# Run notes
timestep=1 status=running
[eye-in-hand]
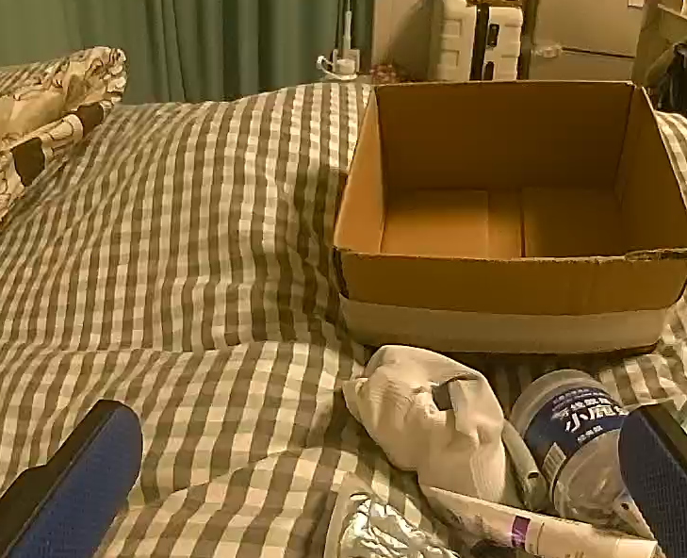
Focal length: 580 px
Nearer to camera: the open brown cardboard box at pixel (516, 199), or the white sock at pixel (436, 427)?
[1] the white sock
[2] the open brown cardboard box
1

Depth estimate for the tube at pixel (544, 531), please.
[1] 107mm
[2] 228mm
2

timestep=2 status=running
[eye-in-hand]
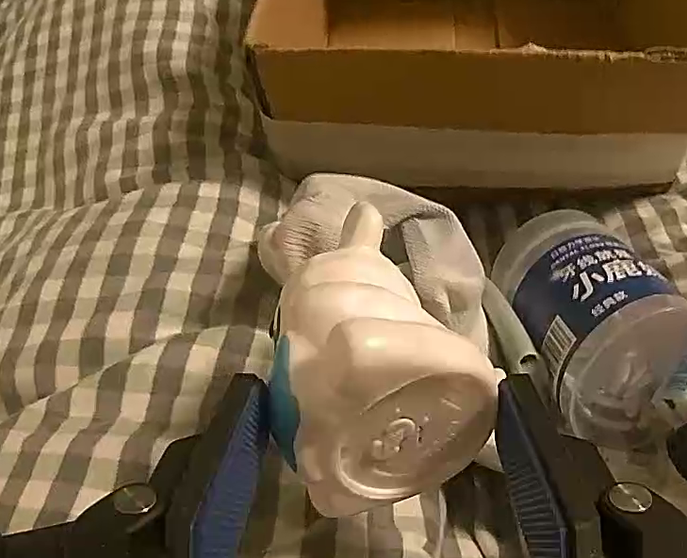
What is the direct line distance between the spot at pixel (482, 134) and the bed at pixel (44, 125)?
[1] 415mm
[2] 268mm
2

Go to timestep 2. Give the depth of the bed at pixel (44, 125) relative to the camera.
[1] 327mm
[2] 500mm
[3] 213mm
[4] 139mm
1

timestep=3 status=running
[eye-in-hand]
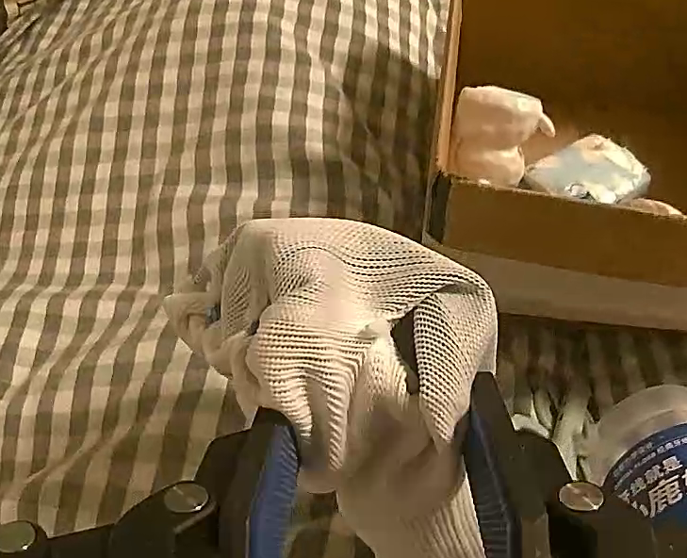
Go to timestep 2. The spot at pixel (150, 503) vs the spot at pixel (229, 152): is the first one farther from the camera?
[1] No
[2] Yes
1

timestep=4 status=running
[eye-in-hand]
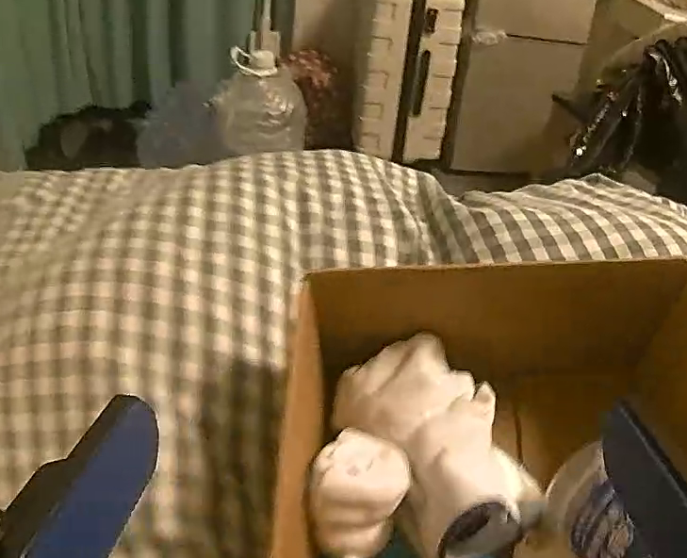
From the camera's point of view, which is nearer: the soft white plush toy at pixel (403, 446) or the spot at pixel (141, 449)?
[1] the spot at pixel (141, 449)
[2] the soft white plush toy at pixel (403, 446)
1

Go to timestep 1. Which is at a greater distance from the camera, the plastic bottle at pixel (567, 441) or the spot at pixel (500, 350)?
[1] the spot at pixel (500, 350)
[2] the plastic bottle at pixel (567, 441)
1

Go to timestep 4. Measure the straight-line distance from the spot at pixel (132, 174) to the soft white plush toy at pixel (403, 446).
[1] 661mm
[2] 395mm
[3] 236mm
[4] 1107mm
2

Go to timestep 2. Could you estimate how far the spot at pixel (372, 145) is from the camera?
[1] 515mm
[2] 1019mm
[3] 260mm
3

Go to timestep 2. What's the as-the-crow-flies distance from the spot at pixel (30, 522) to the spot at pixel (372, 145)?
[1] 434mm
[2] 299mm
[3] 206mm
3

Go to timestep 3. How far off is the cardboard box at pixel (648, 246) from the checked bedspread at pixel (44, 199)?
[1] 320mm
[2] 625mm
1

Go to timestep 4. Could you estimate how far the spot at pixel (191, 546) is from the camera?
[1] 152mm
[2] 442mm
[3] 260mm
3

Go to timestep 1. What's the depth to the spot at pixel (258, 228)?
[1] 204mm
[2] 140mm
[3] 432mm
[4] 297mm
3

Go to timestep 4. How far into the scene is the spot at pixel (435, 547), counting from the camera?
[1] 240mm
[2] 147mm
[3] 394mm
1

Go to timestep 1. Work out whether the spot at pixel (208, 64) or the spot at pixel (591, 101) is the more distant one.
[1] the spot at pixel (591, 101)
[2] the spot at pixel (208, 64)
2

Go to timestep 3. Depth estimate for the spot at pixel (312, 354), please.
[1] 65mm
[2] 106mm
2

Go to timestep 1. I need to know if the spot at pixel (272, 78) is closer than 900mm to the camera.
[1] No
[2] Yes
1

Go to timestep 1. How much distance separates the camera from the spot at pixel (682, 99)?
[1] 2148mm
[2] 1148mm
2

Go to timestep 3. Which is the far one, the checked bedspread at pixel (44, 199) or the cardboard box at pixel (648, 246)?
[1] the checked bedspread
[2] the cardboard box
1

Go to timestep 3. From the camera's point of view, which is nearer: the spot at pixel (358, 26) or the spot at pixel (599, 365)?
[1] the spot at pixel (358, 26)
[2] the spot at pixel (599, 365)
2

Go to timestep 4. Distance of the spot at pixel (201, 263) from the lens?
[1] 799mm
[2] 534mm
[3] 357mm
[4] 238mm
3

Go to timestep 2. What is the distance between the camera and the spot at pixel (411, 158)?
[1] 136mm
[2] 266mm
2

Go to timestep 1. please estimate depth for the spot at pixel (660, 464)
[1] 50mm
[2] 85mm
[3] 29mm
2

